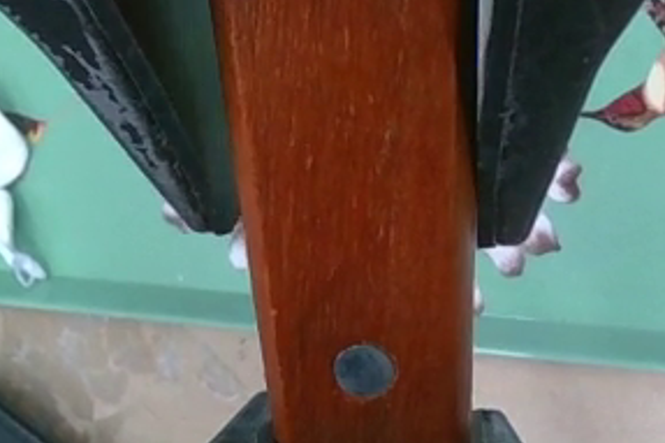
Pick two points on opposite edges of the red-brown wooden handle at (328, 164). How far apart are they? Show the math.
Physical size: about 2.3 cm
Edge pixels: (237, 164), (471, 164)
Apparent size = 471 - 237 = 234 px
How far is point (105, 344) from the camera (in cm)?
41.1
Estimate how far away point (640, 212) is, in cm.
36.1
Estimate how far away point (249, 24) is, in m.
0.09
